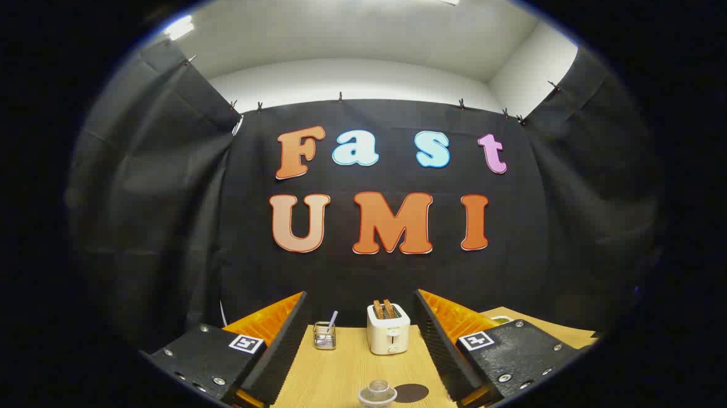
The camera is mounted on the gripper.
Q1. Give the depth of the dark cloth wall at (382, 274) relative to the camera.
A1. 80 cm

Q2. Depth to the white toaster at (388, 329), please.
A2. 49 cm

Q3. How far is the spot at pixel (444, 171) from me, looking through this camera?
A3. 93 cm

